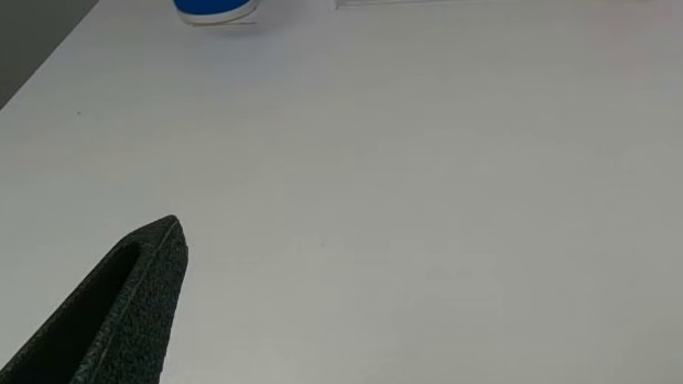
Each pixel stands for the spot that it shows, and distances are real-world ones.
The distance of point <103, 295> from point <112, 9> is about 560 mm.
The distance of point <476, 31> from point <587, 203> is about 202 mm.
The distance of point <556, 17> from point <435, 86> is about 124 mm.
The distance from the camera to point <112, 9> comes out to 617 mm.
